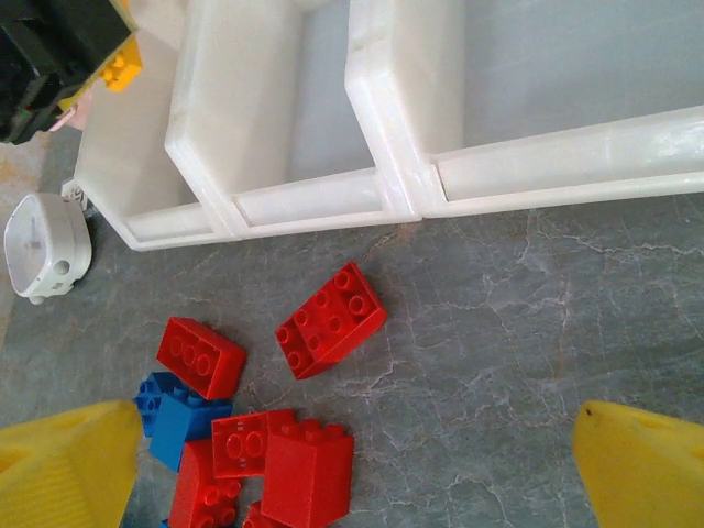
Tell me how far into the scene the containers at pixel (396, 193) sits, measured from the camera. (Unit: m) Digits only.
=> 0.188
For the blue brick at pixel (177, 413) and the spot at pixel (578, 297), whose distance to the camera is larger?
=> blue brick at pixel (177, 413)
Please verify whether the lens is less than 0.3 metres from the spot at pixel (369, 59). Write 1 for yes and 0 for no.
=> 1
